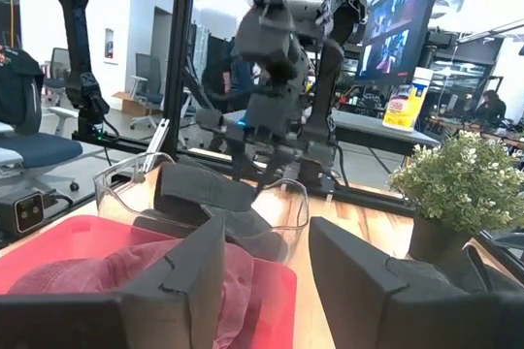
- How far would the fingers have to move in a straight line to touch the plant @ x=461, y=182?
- 44.6 cm
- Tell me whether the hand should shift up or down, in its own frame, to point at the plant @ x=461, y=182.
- down
